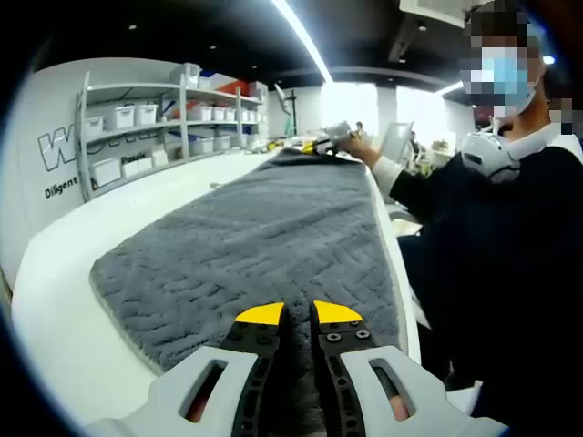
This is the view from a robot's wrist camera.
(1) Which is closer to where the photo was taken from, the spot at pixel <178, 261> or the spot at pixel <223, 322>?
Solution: spot at pixel <223, 322>
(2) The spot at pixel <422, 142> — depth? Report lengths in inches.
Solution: 160.0
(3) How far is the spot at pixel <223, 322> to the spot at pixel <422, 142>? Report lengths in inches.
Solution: 222.3
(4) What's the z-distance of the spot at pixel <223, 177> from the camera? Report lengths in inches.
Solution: 21.3
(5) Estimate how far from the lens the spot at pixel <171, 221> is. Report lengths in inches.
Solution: 10.1
